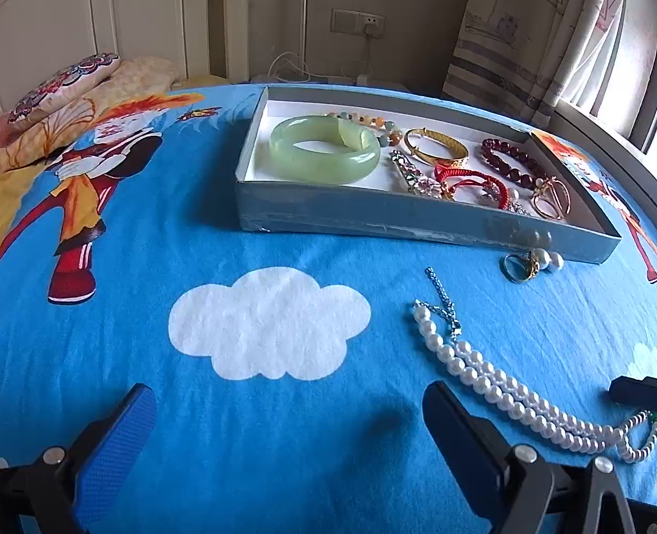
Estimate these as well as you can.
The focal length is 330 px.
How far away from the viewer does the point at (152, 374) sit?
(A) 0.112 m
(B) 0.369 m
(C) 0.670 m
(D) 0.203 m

A

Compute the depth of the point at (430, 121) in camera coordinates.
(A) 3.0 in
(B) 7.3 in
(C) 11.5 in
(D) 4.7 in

C

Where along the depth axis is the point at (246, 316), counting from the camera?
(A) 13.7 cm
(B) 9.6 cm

A

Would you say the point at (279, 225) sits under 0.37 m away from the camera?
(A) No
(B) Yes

B

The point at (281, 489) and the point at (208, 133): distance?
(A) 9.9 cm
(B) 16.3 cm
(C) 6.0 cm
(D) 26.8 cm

D

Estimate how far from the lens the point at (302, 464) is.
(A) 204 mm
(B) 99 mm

B

